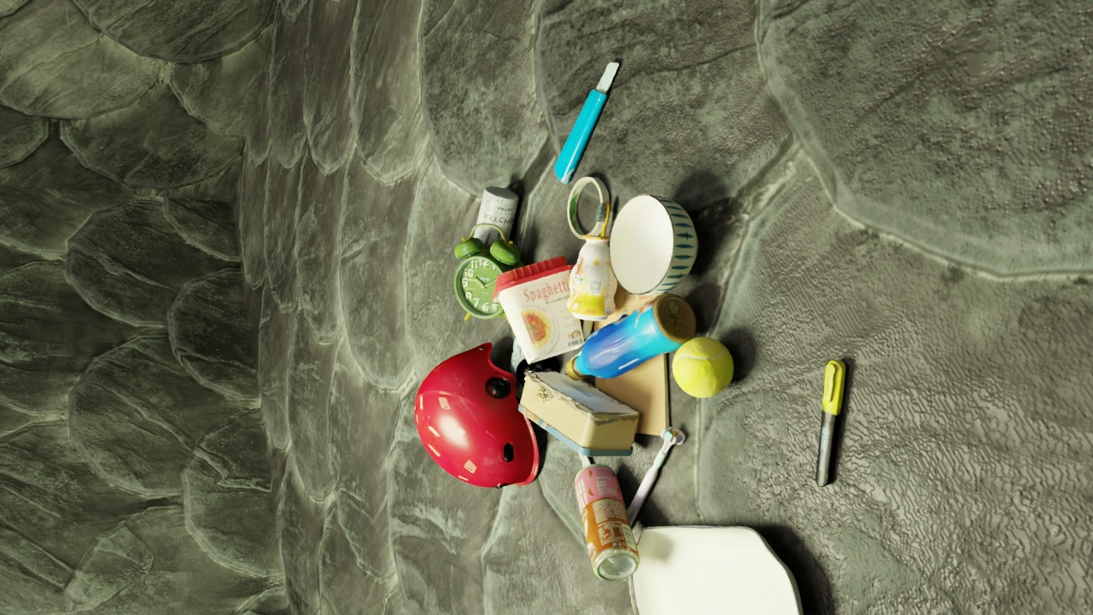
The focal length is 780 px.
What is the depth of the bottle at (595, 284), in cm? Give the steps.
Edge pixels: (598, 237), (589, 320)
Physical span across the view ≈ 10.9 cm
Span in the image = √((598 - 589)² + (320 - 237)²) = 83 px
Depth = focal length × physical span / span in the image = 780 × 10.9 / 83 = 102.4 cm
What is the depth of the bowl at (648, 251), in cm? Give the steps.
Edge pixels: (651, 195), (651, 295)
Physical span across the view ≈ 11.7 cm
Span in the image = 295 - 195 = 100 px
Depth = focal length × physical span / span in the image = 780 × 11.7 / 100 = 91.3 cm
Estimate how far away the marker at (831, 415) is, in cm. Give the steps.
Edge pixels: (836, 360), (825, 485)
Physical span across the view ≈ 12.0 cm
Span in the image = √((836 - 825)² + (485 - 360)²) = 125 px
Depth = focal length × physical span / span in the image = 780 × 12.0 / 125 = 74.9 cm
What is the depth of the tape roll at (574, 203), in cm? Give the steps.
Edge pixels: (588, 176), (588, 239)
Physical span across the view ≈ 8.7 cm
Span in the image = 239 - 176 = 63 px
Depth = focal length × physical span / span in the image = 780 × 8.7 / 63 = 107.7 cm
